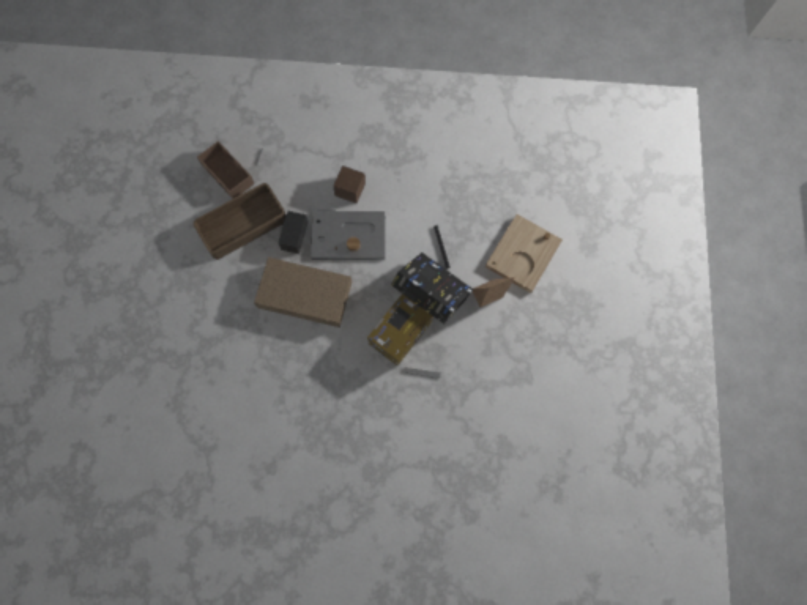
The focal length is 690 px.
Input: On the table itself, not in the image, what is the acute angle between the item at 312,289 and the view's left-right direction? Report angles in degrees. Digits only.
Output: 13
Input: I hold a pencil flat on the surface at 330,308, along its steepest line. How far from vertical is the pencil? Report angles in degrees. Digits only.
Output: 90
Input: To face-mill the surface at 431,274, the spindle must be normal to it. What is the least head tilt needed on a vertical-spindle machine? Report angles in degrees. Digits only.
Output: 39
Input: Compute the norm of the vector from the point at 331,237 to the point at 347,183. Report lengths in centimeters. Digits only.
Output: 9
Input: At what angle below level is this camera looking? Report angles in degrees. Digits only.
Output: 74
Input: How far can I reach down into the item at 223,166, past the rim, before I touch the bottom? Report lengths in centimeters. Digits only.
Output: 3
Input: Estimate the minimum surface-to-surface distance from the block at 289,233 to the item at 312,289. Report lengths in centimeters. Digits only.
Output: 3
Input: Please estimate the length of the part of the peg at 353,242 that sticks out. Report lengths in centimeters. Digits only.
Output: 1
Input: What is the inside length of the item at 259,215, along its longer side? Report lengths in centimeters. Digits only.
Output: 13
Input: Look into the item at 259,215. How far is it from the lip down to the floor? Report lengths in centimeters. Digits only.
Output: 3
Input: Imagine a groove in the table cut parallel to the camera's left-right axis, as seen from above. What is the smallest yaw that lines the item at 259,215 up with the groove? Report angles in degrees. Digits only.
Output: 32
